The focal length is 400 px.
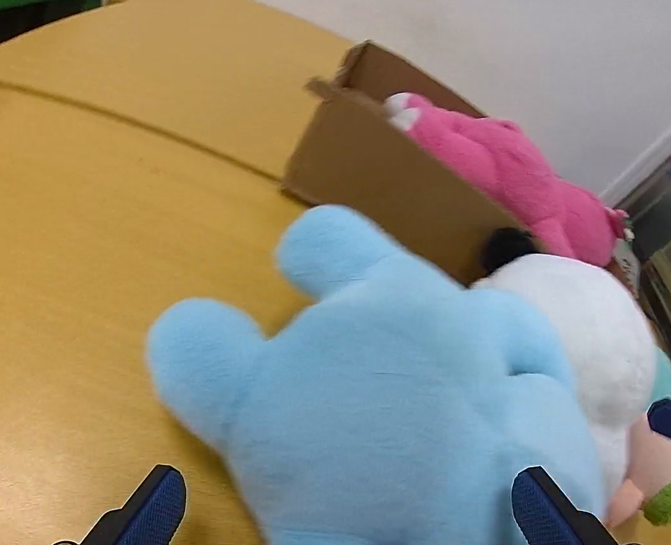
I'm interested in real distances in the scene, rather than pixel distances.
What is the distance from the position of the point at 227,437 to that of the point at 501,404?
0.092 metres

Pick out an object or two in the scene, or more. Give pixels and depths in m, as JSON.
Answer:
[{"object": "light blue plush toy", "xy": [387, 437], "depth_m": 0.103}, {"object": "yellow table", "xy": [34, 296], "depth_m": 0.135}, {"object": "white plush", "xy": [593, 335], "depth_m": 0.195}]

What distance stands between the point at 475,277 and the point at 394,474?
0.224m

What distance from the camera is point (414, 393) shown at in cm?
11.1

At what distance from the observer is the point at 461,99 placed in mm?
505

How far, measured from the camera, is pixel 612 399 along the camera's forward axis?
0.629 ft

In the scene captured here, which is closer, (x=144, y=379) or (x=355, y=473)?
(x=355, y=473)

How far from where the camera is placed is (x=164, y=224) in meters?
0.196

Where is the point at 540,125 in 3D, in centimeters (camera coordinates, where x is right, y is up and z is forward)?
(54.4, 43.1, 92.9)

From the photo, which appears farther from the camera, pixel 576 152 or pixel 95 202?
pixel 576 152

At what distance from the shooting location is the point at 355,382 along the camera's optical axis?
0.366ft

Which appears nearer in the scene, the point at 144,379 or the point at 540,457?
the point at 540,457

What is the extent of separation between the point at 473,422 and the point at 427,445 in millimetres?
19

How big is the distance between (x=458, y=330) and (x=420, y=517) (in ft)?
0.208

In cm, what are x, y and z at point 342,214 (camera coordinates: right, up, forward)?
(0.3, 2.5, 16.8)

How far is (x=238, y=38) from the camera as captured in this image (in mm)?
454

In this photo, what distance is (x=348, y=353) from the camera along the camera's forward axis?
0.117 m

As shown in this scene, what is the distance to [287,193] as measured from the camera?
10.46 inches
